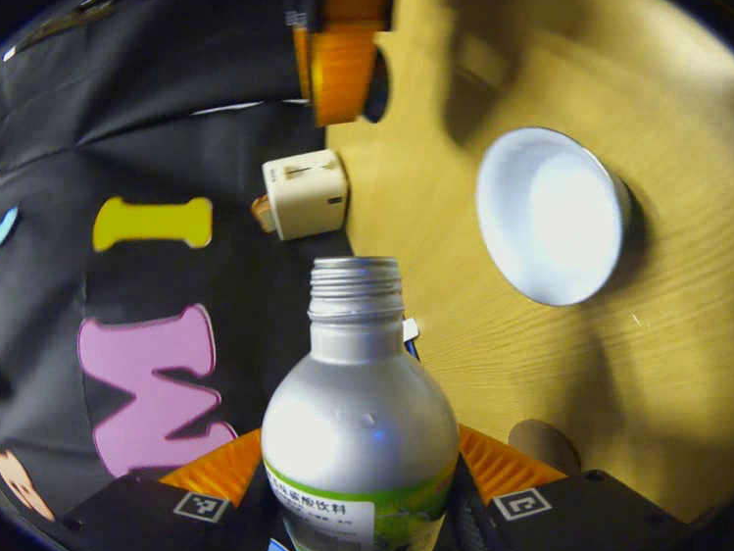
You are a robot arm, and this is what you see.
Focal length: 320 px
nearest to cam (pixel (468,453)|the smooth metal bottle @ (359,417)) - The smooth metal bottle @ (359,417)
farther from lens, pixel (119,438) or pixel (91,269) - Pixel (91,269)
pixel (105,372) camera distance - 40 cm
